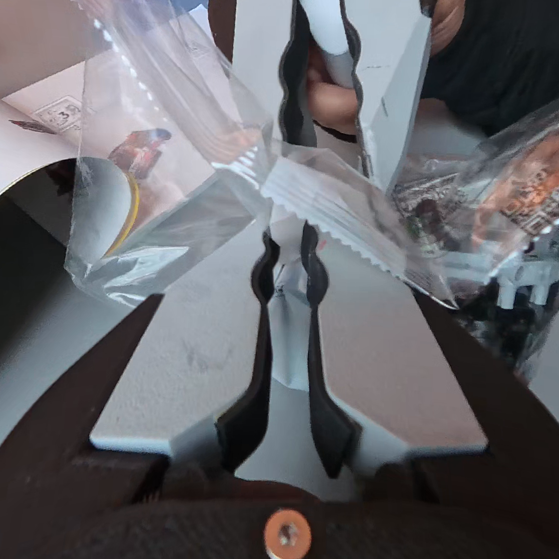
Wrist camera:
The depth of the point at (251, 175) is 11cm.
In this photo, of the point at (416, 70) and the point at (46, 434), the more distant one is the point at (416, 70).
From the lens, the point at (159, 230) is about 25cm away.
